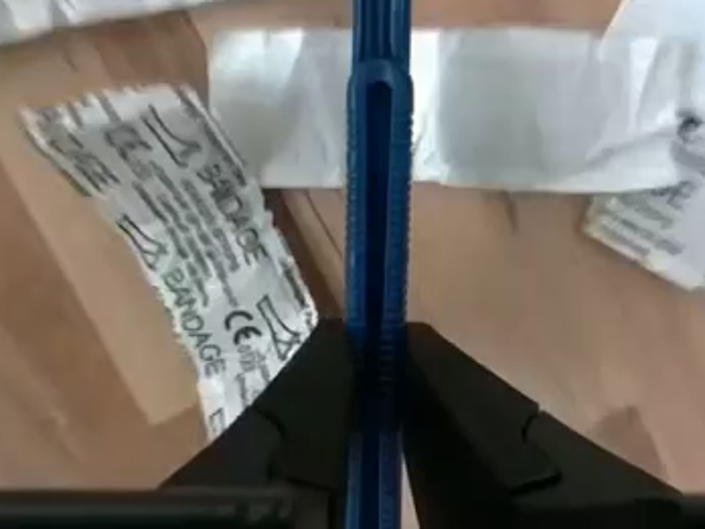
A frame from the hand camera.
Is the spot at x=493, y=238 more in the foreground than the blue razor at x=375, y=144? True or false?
false
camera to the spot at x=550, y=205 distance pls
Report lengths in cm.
12.9 centimeters
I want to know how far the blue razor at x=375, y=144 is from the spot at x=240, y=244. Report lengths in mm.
44 millimeters
